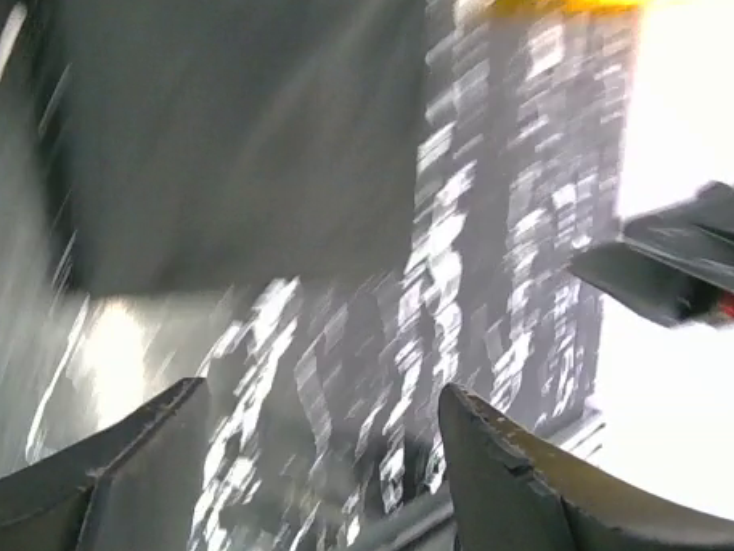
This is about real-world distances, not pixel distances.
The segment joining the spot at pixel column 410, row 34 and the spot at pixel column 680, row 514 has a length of 31.8 cm.
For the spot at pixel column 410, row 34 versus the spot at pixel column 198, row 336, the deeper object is the spot at pixel column 410, row 34.
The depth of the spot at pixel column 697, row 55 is 75.0 cm.
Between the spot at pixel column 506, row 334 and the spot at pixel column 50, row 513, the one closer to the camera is the spot at pixel column 50, row 513.
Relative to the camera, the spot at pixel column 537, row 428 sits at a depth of 62.3 cm.
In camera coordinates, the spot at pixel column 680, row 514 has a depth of 7.7 cm.
